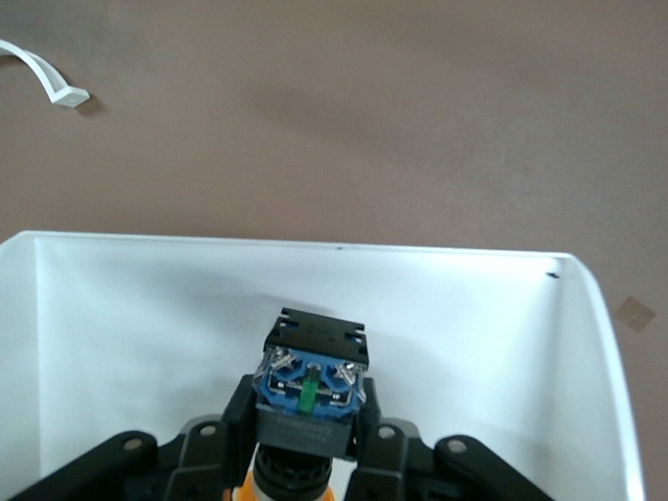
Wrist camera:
The vector from the spot at pixel 91,247 to the open drawer at 126,314 has a length of 44 mm.
The vector from the yellow button at 310,401 to the spot at pixel 458,295 has a length of 106 mm.
The vector from the spot at pixel 9,214 to the spot at pixel 391,176 has a length of 405 mm.
The vector from the spot at pixel 197,182 to the spot at pixel 350,333 has a length of 312 mm.
